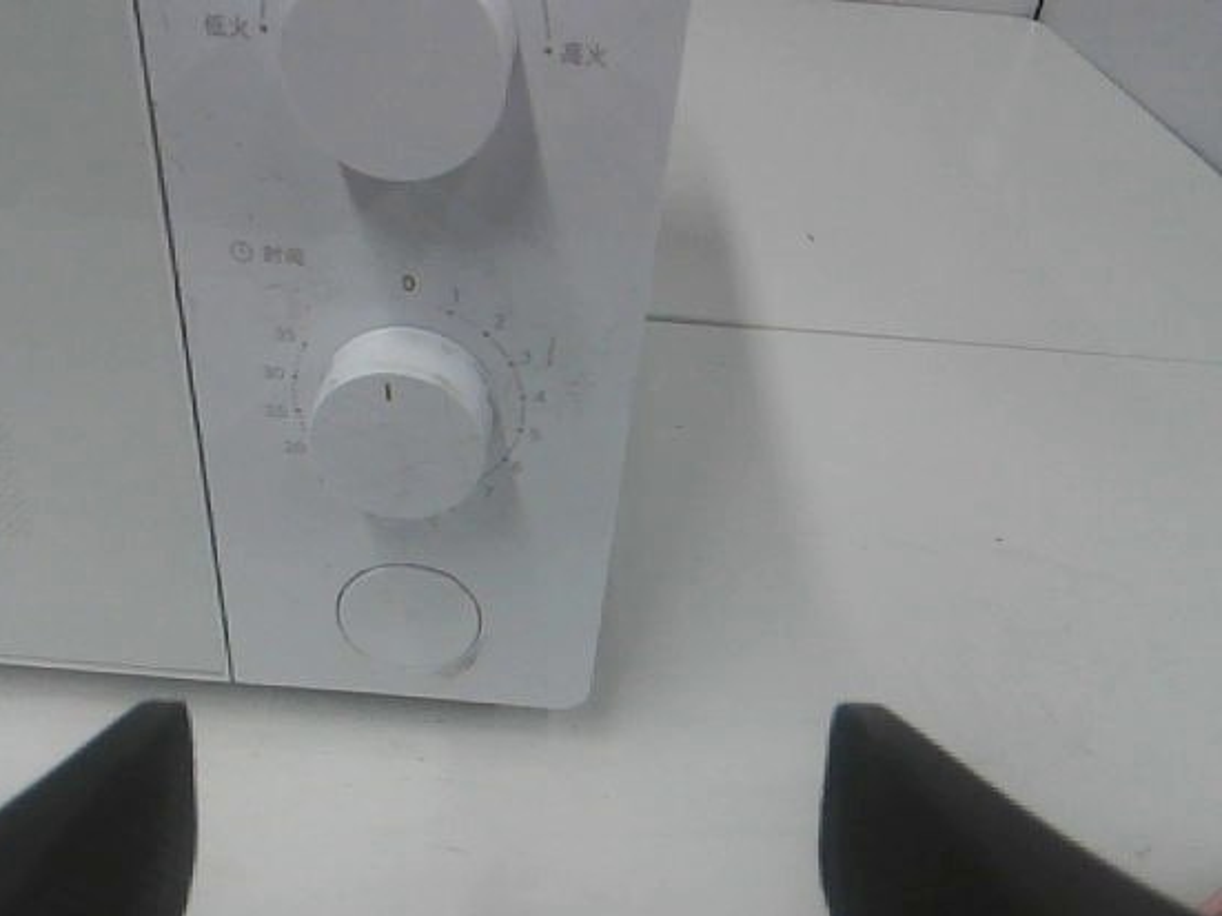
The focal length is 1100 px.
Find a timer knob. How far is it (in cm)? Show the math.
Position in the image: (398, 422)
Opposite edges: (393, 326), (410, 521)
Span in pixels = sqrt((410 - 393)**2 + (521 - 326)**2) = 196 px
True span ~ 4.0 cm
Distance = focal length * true span / span in pixels = 1100 * 4.0 / 196 = 22.4 cm
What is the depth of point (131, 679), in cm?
31.1
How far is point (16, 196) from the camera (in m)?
0.213
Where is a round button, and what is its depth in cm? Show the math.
Position in the image: (411, 617)
Opposite edges: (339, 605), (479, 627)
Span in pixels = sqrt((479 - 339)**2 + (627 - 605)**2) = 142 px
True span ~ 3.5 cm
Distance = focal length * true span / span in pixels = 1100 * 3.5 / 142 = 27.1 cm
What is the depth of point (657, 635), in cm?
34.1
